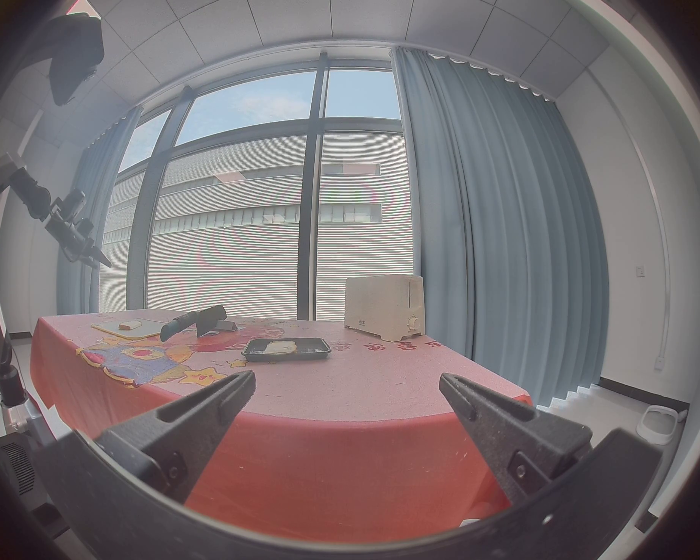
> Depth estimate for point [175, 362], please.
Point [175, 362] lies at roughly 24.2 centimeters from the camera.
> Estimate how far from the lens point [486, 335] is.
Looking through the camera, point [486, 335] is about 88.2 centimeters away.
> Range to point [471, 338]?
From the lens, point [471, 338] is about 88.7 centimeters away.
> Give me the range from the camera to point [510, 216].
Point [510, 216] appears at a camera distance of 92.1 centimeters.
